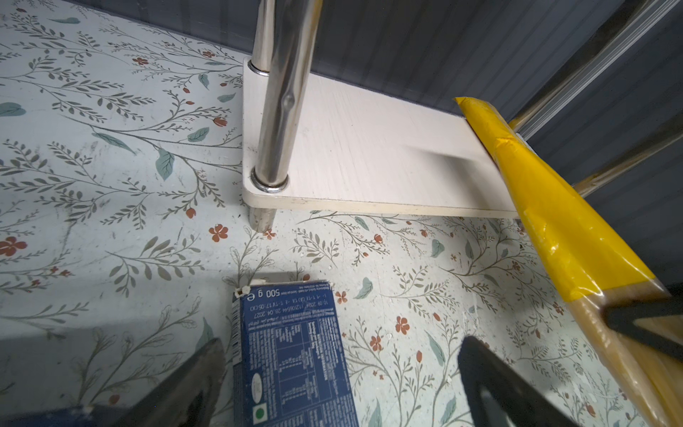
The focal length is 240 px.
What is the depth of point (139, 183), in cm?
21.9
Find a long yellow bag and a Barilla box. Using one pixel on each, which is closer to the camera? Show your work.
Long yellow bag: pixel (601, 276), depth ≈ 19.0 cm
Barilla box: pixel (292, 384), depth ≈ 15.3 cm
Compare the depths: 15.3 < 19.0
Closer to the camera: Barilla box
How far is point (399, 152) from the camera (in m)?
0.29
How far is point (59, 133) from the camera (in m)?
0.22
